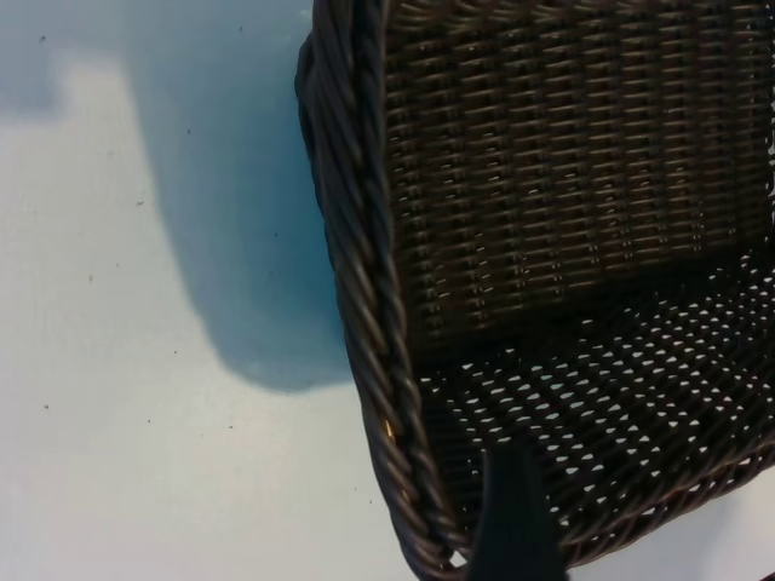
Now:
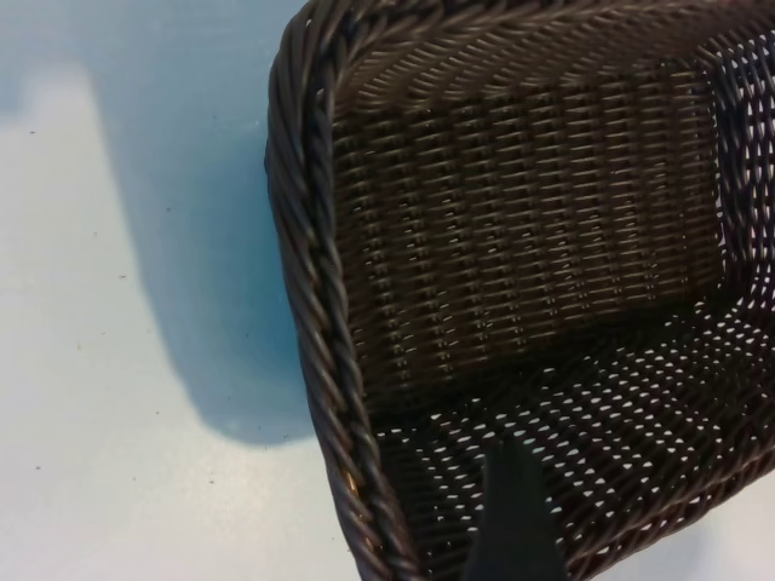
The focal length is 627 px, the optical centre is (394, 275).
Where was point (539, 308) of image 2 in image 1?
[580, 255]
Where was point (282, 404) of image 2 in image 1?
[306, 349]
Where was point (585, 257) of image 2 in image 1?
[631, 202]
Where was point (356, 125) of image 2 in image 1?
[396, 44]
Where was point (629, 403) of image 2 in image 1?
[672, 359]
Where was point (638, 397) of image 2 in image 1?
[682, 353]
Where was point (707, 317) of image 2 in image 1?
[753, 271]
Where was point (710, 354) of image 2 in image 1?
[757, 309]
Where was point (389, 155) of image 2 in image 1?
[430, 80]
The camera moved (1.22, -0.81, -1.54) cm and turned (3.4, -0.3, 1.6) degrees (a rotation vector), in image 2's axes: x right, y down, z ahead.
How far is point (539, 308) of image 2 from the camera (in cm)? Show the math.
Same point in image 1: (580, 255)
Lens distortion: small
With the camera's turn undone = (580, 255) rotated by (-3.4, 0.3, -1.6) degrees = (583, 287)
Parallax in x = 583 - 539 = 44 px
Pixels from centre = 583 - 394 = 189 px
Depth = (focal length * move right - pixels from centre * move ahead) / parallax = (627 * 1.22 - 189 * (-1.54)) / 44 = (764.94 - (-291.06)) / 44 = 1056 / 44 = 24.0 cm
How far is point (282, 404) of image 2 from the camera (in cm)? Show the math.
Same point in image 1: (306, 349)
Lens distortion: small
With the camera's turn undone = (306, 349) rotated by (-3.4, 0.3, -1.6) degrees = (311, 389)
Parallax in x = 311 - 282 = 29 px
Pixels from centre = 311 - 394 = -83 px
Depth = (focal length * move right - pixels from centre * move ahead) / parallax = (627 * 1.22 - (-83) * (-1.54)) / 29 = (764.94 - 127.82) / 29 = 637.12 / 29 = 22.0 cm
